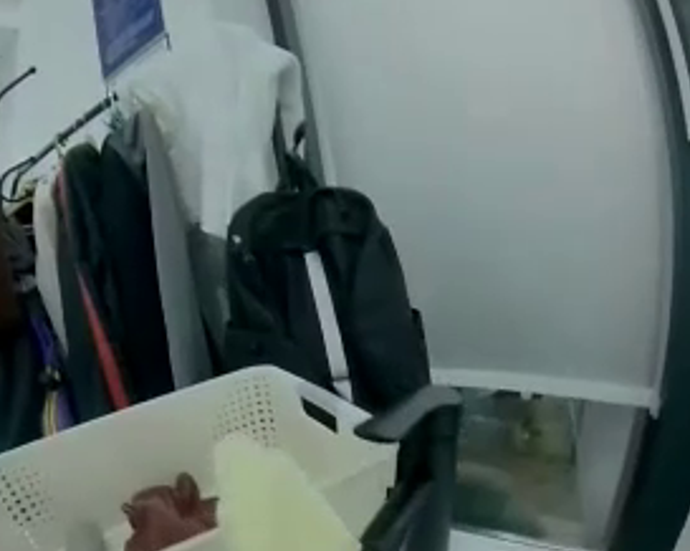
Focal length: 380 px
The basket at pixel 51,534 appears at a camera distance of 27 centimetres.
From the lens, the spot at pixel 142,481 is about 35 centimetres away.
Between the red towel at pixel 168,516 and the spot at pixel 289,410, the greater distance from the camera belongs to the spot at pixel 289,410.
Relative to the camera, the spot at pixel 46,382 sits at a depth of 61 centimetres.
